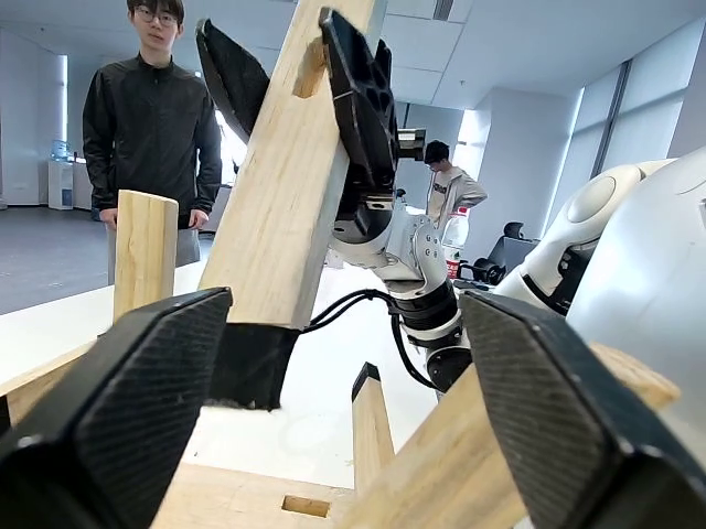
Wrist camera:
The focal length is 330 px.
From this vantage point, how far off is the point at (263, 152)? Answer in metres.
Roughly 0.155 metres
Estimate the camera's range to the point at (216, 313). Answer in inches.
Roughly 3.5 inches
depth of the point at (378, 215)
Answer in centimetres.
Roughly 22.4 centimetres
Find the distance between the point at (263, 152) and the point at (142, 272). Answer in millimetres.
Roughly 155 millimetres
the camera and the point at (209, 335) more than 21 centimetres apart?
No
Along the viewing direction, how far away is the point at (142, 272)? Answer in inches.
Roughly 9.7 inches
